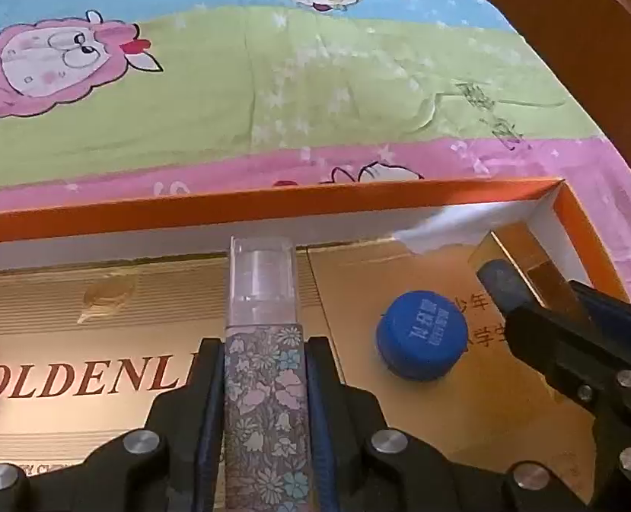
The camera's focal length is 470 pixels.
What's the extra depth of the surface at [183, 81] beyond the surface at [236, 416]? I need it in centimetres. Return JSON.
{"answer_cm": 11.7}
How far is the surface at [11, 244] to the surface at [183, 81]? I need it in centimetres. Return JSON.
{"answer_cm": 12.7}
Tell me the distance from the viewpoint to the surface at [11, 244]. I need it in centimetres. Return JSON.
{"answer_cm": 13.0}
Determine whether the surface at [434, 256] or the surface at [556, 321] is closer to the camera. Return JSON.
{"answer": "surface at [556, 321]"}
